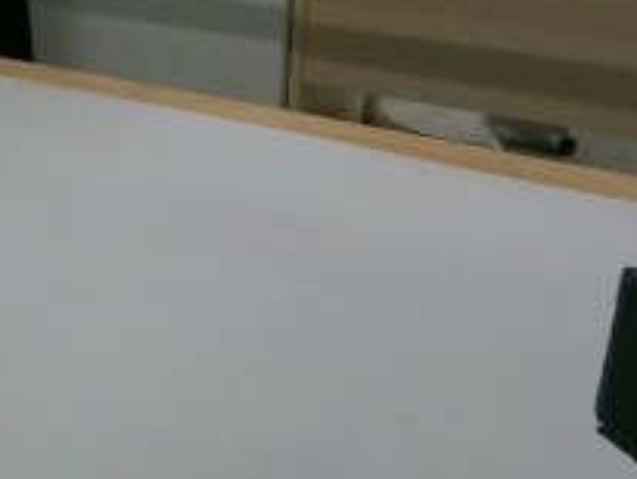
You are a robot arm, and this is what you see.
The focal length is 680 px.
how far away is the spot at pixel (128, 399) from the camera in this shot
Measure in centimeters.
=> 22.4 cm.
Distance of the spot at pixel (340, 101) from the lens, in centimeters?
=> 184.2 cm.
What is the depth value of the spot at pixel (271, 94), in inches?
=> 62.3 in.
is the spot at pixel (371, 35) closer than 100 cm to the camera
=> No.
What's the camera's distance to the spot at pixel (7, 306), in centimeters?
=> 26.2 cm.
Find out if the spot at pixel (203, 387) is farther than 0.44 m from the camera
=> No.
